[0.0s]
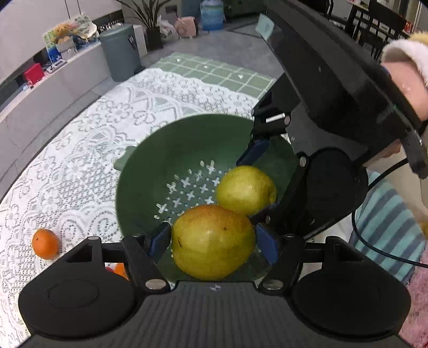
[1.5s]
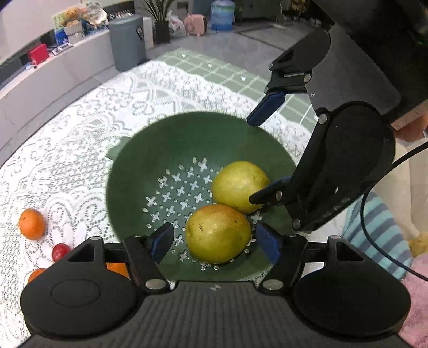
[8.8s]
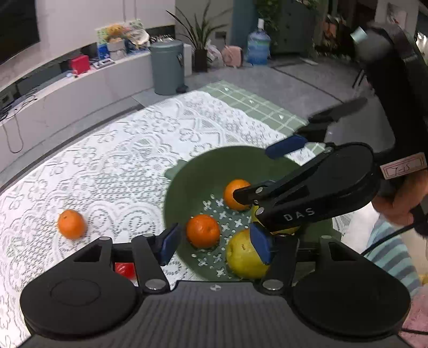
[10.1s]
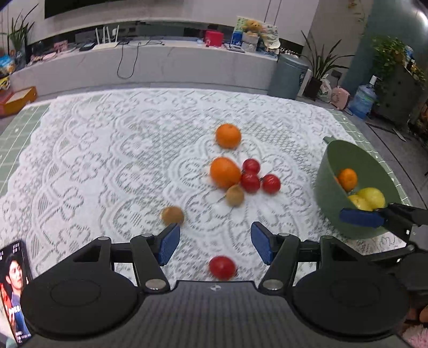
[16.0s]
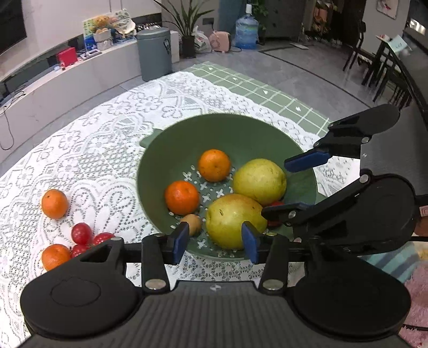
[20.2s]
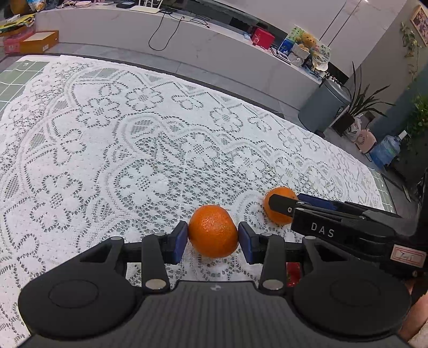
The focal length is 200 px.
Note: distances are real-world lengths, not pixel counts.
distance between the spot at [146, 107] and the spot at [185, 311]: 279 mm
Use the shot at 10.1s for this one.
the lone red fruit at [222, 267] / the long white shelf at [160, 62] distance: 1483 mm
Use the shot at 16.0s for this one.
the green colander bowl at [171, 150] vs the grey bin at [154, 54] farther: the grey bin
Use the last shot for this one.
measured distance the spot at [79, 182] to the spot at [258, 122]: 303 mm
